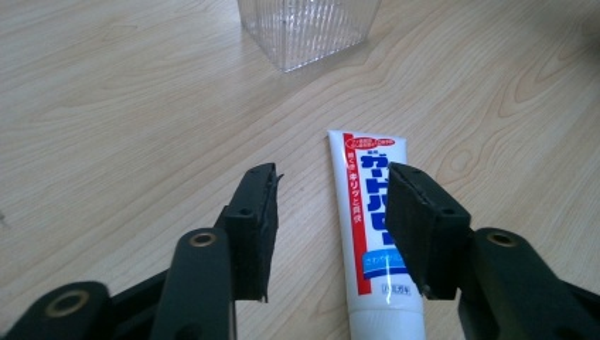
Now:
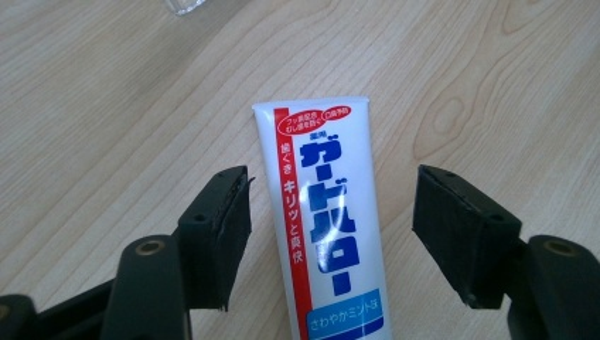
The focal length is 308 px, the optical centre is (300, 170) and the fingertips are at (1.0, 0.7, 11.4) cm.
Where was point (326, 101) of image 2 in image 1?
[377, 135]
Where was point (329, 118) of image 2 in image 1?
[380, 144]
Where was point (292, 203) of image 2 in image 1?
[355, 186]
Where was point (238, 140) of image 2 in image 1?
[313, 151]
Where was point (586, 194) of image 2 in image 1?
[566, 230]
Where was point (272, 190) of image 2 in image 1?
[339, 179]
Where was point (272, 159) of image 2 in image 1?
[341, 160]
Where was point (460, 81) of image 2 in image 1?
[470, 140]
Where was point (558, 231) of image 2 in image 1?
[546, 252]
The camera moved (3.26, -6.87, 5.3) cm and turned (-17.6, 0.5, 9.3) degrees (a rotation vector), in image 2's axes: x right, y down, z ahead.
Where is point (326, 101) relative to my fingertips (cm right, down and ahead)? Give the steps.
Match in image 1: (377, 135)
Lens distortion: small
With the camera's turn undone = (377, 135) rotated by (17.6, -0.5, -9.3) degrees = (366, 19)
Parallax in y = 19 - 101 = -82 px
Pixels from centre = 19 - 170 = -151 px
Depth = (focal length * move down - pixels from centre * move ahead) / parallax = (308 * (-6.87) - (-151) * 5.3) / (-82) = (-2115.96 - (-800.3)) / (-82) = -1315.66 / (-82) = 16.0 cm
Right of the camera = (x - centre x) * depth / focal length = (326 - 300) * 16.0 / 308 = 1.4 cm
Down from the camera = (y - centre y) * depth / focal length = (101 - 170) * 16.0 / 308 = -3.6 cm
Offset = (right, down, depth) - fingertips = (1.4, -3.6, 16.0) - (1.0, 0.7, 11.4) = (0.4, -4.3, 4.6) cm
Would closing now pinch that exact spot? no
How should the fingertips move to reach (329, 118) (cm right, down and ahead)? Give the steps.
Match in image 1: (380, 144)
Lens distortion: small
With the camera's turn undone = (380, 144) rotated by (17.6, -0.5, -9.3) degrees = (370, 29)
Parallax in y = 29 - 118 = -89 px
Pixels from centre = 29 - 170 = -141 px
Depth = (focal length * move down - pixels from centre * move ahead) / parallax = (308 * (-6.87) - (-141) * 5.3) / (-89) = (-2115.96 - (-747.3)) / (-89) = -1368.66 / (-89) = 15.4 cm
Right of the camera = (x - centre x) * depth / focal length = (329 - 300) * 15.4 / 308 = 1.5 cm
Down from the camera = (y - centre y) * depth / focal length = (118 - 170) * 15.4 / 308 = -2.6 cm
Offset = (right, down, depth) - fingertips = (1.5, -2.6, 15.4) - (1.0, 0.7, 11.4) = (0.5, -3.3, 4.0) cm
Would closing now pinch that exact spot? no
